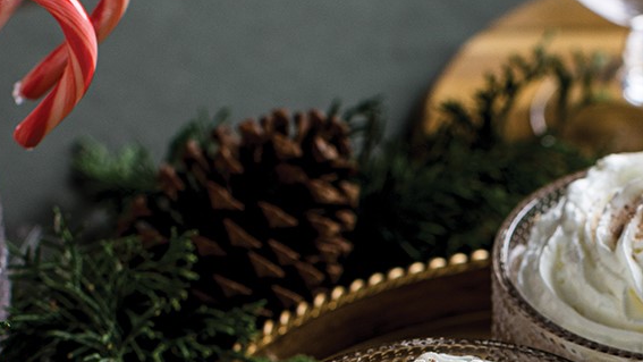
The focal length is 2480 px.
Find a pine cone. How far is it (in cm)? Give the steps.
Position in the image: (257, 208)
Opposite edges: (123, 233), (356, 181)
Size in pixels = sqrt((356 - 123)^2 + (233 - 181)^2) = 239 px
Physical size: about 6.8 cm
Distance = focal length * physical size / size in pixels = 2480 * 6.8 / 239 = 70.6 cm
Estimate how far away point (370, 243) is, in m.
0.75
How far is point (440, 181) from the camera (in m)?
0.75
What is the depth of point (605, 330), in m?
0.61
